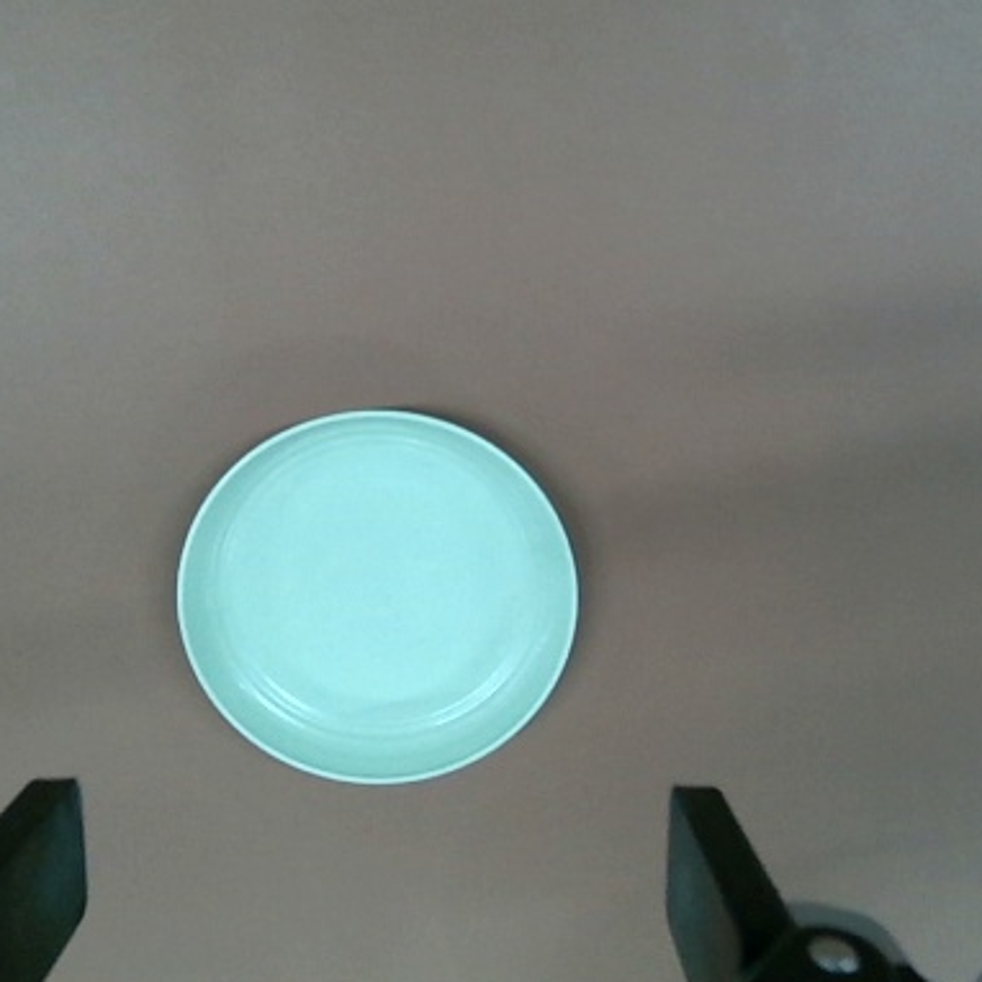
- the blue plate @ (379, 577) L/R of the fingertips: Left.
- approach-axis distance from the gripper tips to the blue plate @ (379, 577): 346 mm.
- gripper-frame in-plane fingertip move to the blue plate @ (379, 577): 23 mm to the left, 48 mm down.
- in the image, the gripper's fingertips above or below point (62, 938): Above.
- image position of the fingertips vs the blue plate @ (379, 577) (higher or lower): Lower.
